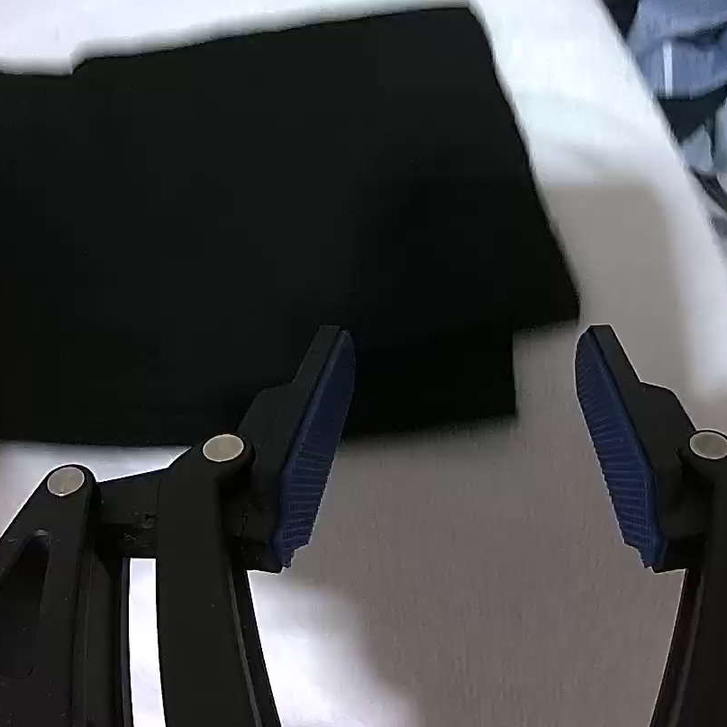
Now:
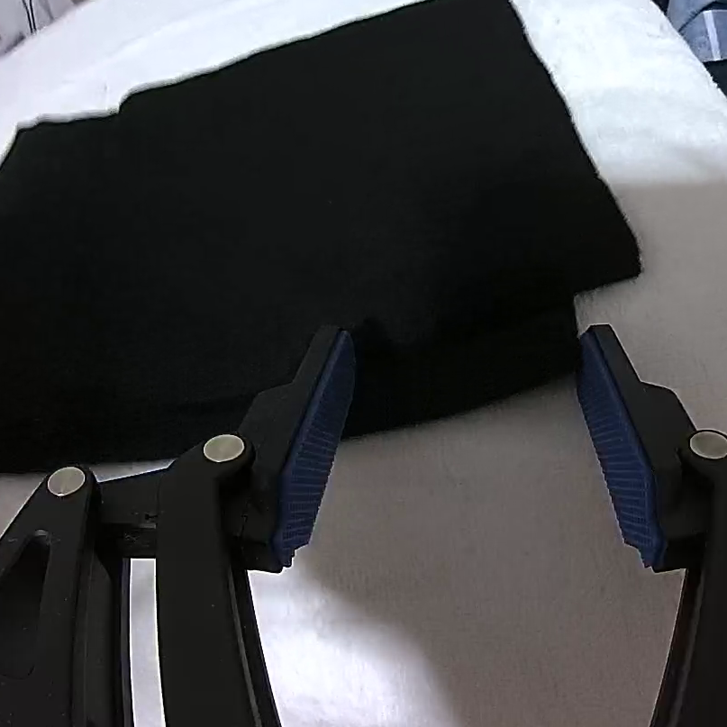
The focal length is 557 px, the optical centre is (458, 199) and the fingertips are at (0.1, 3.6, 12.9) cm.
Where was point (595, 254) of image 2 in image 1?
[536, 294]
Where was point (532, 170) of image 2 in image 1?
[489, 198]
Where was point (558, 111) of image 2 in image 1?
[516, 143]
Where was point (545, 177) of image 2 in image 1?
[500, 205]
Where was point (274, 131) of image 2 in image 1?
[230, 125]
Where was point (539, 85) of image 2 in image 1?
[501, 115]
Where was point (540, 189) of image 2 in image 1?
[494, 217]
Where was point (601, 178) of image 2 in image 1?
[548, 212]
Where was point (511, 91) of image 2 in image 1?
[475, 117]
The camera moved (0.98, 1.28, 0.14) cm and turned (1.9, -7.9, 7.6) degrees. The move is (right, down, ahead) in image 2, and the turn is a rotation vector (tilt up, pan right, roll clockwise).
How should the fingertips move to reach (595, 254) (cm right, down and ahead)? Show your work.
In image 1: (536, 294)
Lens distortion: small
With the camera's turn undone = (536, 294) rotated by (-1.9, 7.9, -7.6) degrees = (631, 300)
Parallax in y = 300 - 254 = 46 px
Pixels from centre = 300 - 199 = 101 px
Depth = (focal length * move down - pixels from centre * move ahead) / parallax = (557 * 1.28 - 101 * 0.14) / 46 = (712.96 - 14.14) / 46 = 698.82 / 46 = 15.2 cm
Right of the camera = (x - centre x) * depth / focal length = (595 - 458) * 15.2 / 557 = 3.7 cm
Down from the camera = (y - centre y) * depth / focal length = (254 - 199) * 15.2 / 557 = 1.5 cm
Offset = (right, down, depth) - fingertips = (3.7, 1.5, 15.2) - (0.1, 3.6, 12.9) = (3.6, -2.1, 2.3) cm
Between the fingers? no
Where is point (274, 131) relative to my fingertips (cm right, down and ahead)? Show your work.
In image 1: (230, 125)
Lens distortion: too large to triangulate
Estimated depth: about 21.1 cm
Right of the camera: about -7.3 cm
Down from the camera: about -2.7 cm
Offset = (right, down, depth) - fingertips = (-7.3, -2.7, 21.1) - (0.1, 3.6, 12.9) = (-7.4, -6.3, 8.2) cm
Between the fingers? no
